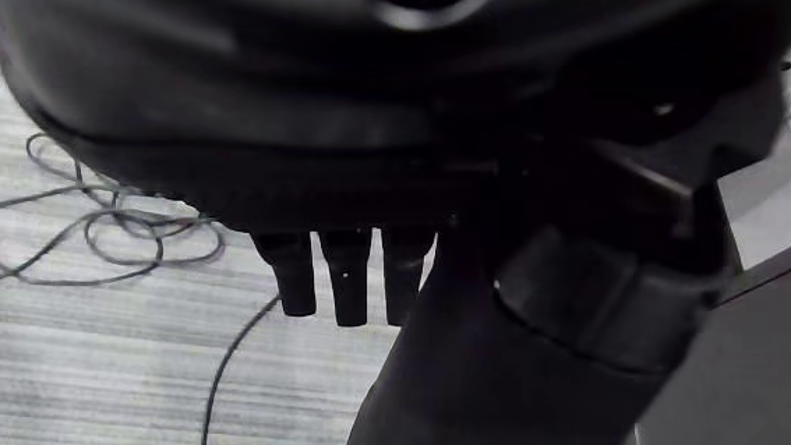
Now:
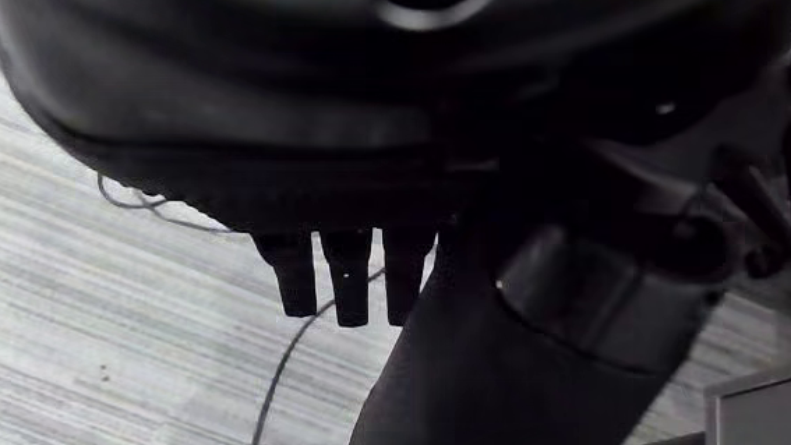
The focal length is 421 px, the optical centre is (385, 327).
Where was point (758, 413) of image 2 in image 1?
hidden
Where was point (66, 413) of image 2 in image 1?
out of view
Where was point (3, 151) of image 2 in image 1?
out of view
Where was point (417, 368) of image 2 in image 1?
on the gripper
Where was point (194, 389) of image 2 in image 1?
out of view
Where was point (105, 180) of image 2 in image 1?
out of view
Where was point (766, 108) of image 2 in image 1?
on the gripper
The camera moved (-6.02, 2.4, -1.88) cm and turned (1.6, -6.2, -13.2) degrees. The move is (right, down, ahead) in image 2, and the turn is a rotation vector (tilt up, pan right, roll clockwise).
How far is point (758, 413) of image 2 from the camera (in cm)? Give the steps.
Match in image 1: hidden, so can't triangulate
Estimated depth ≈ 37.9 cm
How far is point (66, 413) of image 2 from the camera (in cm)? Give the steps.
Match in image 1: out of view, so can't triangulate
Estimated depth ≈ 58.2 cm
